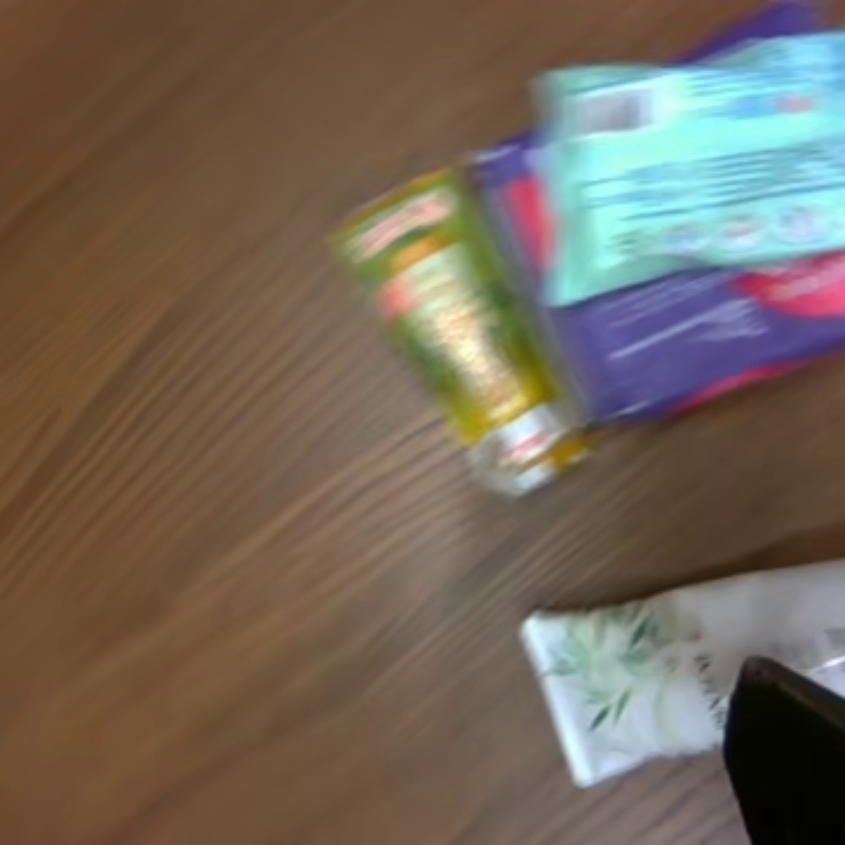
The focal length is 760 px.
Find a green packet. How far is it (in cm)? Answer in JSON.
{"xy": [761, 156], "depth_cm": 25.9}
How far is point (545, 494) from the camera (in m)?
0.342
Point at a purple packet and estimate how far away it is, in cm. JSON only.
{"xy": [660, 343], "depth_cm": 28.1}
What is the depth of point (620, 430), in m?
0.335
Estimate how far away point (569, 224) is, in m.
0.277
